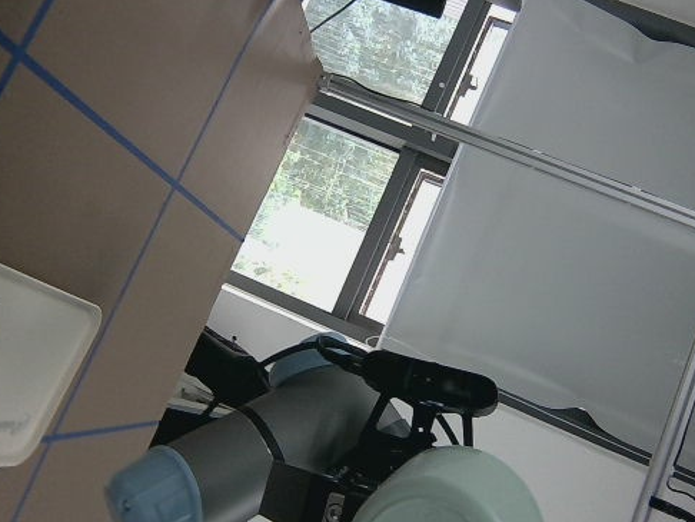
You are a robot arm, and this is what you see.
1. What is the distance between the spot at [72, 365] and the spot at [172, 52], measured point to point in m?
0.44 m
2. What's the depth to the spot at [622, 318] in m?
2.54 m
3. the depth at the spot at [72, 365] in m?
0.91 m
4. Distance of the spot at [574, 342] from the lens in m?
2.54 m
5. What distance separates the spot at [273, 468] from the camera in m?
0.39 m
6. In this picture, how far from the camera is the spot at [651, 196] in m?
1.27 m
